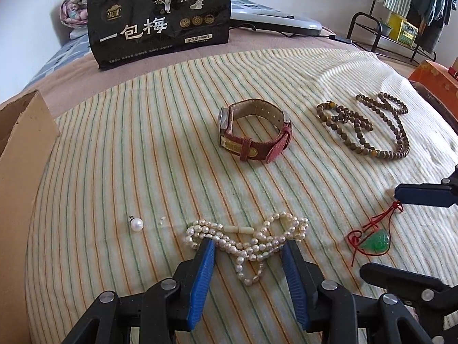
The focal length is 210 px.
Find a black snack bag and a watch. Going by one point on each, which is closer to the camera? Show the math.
Black snack bag: pixel (173, 24), depth ≈ 24.1 cm
Watch: pixel (247, 149), depth ≈ 14.5 cm
Comparison: 14.5 < 24.1
Answer: watch
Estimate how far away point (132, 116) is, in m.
0.177
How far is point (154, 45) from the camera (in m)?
0.254
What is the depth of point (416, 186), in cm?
12.9
